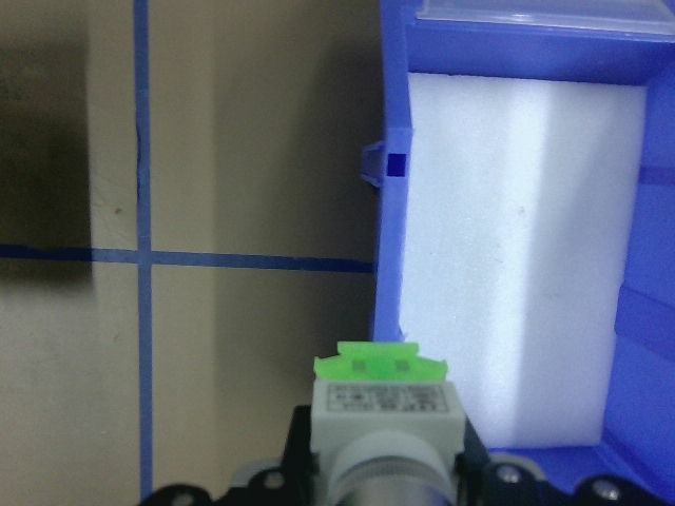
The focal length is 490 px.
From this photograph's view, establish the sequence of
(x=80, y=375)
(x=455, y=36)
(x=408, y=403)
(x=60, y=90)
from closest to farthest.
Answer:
(x=408, y=403) → (x=455, y=36) → (x=60, y=90) → (x=80, y=375)

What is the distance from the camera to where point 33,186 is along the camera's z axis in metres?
0.348

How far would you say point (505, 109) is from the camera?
347mm

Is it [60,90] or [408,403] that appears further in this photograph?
[60,90]

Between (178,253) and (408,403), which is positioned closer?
(408,403)

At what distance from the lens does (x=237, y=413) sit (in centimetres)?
38.8

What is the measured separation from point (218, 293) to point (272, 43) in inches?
7.25

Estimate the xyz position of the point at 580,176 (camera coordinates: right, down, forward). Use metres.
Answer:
(0.175, -0.056, 0.358)

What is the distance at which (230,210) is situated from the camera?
35.8 centimetres

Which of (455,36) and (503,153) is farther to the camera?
(503,153)

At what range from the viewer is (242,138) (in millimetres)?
349

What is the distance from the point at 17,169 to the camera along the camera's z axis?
346 mm

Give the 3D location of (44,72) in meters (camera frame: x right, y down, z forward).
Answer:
(-0.205, -0.124, 0.335)

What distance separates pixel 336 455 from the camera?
0.130 meters

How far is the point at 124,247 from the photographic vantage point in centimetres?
35.9

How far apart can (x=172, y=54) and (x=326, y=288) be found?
198 mm

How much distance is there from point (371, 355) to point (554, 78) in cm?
27.8

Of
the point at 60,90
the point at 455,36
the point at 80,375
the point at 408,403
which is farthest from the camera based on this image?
the point at 80,375

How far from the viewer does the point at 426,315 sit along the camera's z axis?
372 millimetres

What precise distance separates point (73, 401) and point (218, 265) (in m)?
0.159

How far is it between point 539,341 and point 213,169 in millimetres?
280

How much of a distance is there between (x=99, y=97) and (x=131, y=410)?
237mm

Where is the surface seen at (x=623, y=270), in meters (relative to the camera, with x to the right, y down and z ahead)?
(0.216, 0.014, 0.373)
